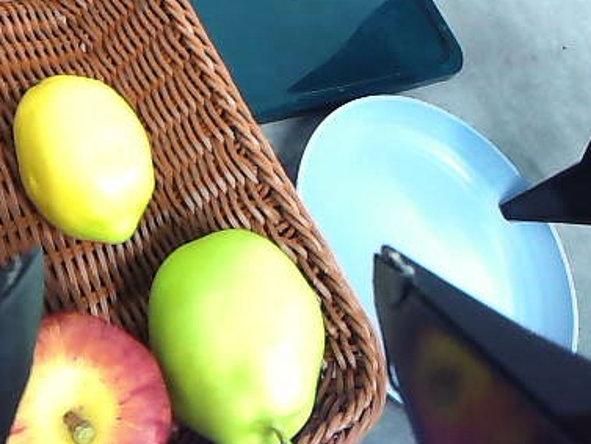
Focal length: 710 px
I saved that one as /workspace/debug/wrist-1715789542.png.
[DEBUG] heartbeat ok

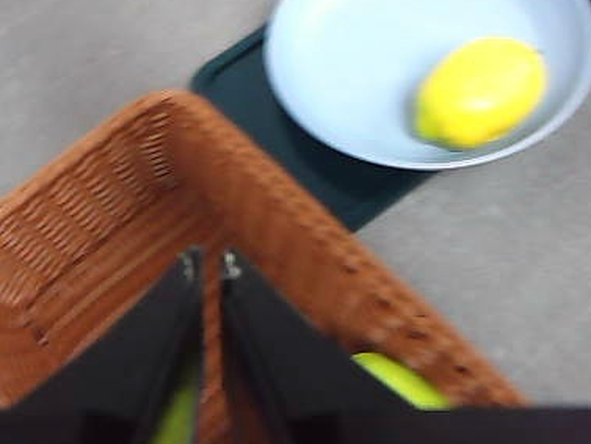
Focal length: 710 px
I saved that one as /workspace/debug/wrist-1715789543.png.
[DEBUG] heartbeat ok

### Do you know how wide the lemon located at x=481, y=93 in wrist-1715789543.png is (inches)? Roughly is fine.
Around 3 inches.

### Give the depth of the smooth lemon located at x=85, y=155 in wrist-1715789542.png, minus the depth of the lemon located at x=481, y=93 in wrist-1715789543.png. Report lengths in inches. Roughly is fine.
-5 inches.

